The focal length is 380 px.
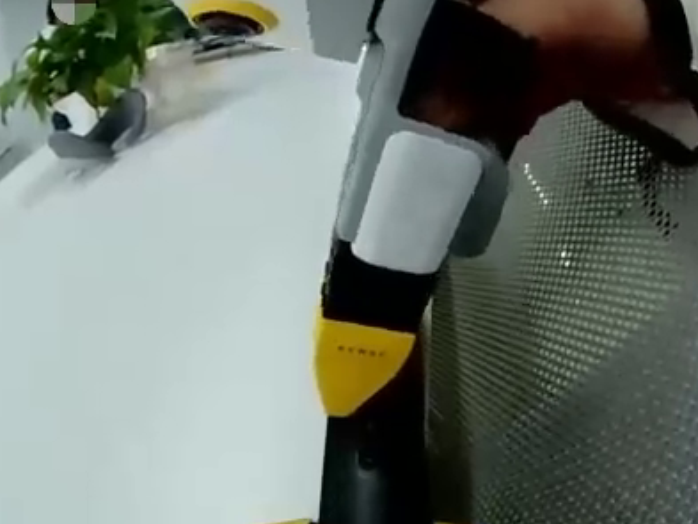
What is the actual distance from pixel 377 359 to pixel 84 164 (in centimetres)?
58.9

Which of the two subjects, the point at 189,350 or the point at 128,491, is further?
the point at 189,350

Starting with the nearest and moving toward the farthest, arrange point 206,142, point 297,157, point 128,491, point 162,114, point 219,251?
1. point 128,491
2. point 219,251
3. point 297,157
4. point 206,142
5. point 162,114

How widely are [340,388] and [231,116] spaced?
20.01 inches

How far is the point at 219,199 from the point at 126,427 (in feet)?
0.660

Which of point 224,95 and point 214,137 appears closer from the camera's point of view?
point 214,137

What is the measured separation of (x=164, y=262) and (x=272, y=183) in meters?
0.114

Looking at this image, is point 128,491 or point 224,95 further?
point 224,95

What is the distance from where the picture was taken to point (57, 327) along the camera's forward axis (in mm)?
203

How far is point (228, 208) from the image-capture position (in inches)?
11.23

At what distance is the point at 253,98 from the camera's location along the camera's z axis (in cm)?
58.3

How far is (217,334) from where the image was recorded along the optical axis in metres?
0.185

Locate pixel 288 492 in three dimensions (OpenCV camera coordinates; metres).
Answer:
(-0.024, 0.085, 0.120)

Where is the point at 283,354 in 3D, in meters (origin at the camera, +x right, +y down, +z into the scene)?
(-0.031, 0.043, 0.172)

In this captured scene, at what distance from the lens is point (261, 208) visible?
279 millimetres

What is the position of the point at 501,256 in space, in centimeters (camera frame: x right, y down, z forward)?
(7.7, -0.5, 18.1)

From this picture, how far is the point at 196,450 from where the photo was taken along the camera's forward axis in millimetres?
135

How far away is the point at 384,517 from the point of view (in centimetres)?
8.6

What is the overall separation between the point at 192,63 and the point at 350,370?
0.646 metres

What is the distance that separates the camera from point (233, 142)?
0.408 metres

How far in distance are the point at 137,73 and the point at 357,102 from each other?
36.6 centimetres

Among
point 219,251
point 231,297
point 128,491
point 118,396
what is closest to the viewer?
point 128,491

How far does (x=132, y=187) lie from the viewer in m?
0.358
